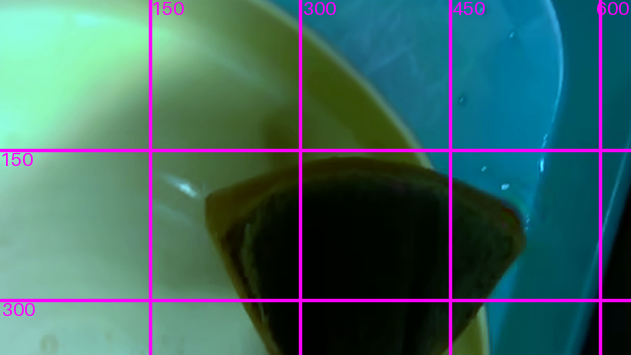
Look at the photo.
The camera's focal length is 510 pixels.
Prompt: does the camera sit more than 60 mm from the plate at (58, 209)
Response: Yes.

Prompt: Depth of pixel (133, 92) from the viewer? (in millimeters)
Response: 113

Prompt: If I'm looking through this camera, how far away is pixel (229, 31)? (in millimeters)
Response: 111

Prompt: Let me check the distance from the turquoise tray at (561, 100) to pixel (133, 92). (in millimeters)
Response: 100

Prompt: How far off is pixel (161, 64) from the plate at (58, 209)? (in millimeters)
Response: 40

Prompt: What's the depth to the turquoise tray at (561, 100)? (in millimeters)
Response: 120

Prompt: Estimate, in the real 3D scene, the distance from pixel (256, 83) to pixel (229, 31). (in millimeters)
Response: 12

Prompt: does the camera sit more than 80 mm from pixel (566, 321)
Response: Yes.

